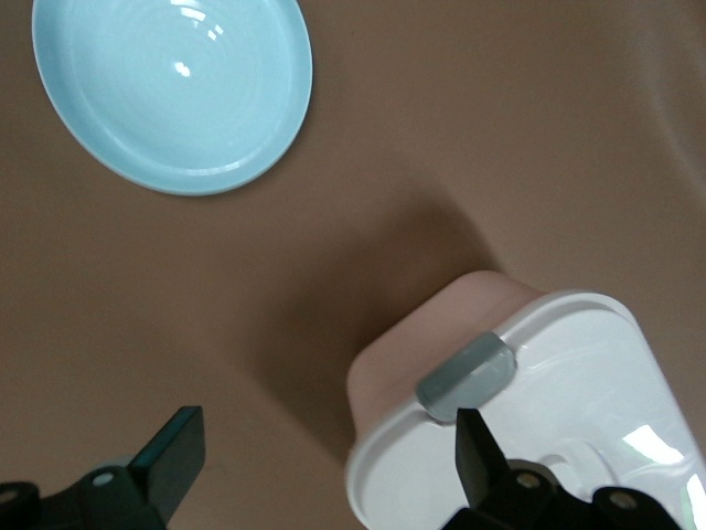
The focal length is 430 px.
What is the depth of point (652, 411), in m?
0.321
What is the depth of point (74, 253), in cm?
34.0
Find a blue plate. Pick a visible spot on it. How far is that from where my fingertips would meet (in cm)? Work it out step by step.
Where the fingertips would meet: at (329, 431), depth ≈ 16.4 cm
Blue plate: at (171, 88), depth ≈ 31.7 cm
Ahead = object depth - fingertip depth = 31.7 - 16.4 = 15.3 cm
Right of the fingertips ≈ -12.8 cm
Down from the fingertips ≈ -19.7 cm
Total distance = √(ahead² + right² + down²) = √(15.3² + (-12.8)² + (-19.7)²) = 28.0 cm
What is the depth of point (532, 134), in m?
0.395
